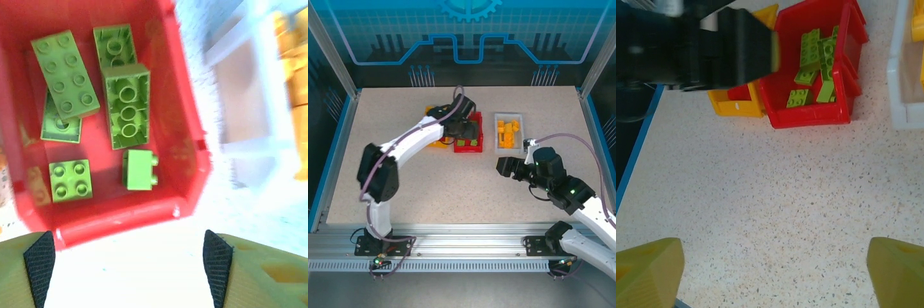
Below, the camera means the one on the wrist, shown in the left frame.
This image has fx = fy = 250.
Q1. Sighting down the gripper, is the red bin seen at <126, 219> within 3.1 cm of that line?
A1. No

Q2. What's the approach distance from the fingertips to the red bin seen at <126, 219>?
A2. Approx. 7.7 cm

